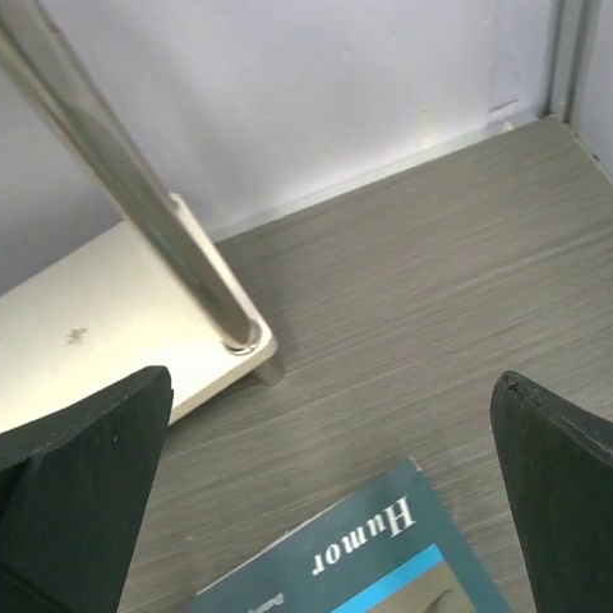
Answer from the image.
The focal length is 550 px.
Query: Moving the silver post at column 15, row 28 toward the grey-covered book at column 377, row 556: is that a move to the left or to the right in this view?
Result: right
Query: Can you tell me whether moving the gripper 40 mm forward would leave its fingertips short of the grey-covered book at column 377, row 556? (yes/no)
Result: no
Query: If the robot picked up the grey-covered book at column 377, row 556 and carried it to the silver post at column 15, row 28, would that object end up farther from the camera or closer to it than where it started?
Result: closer
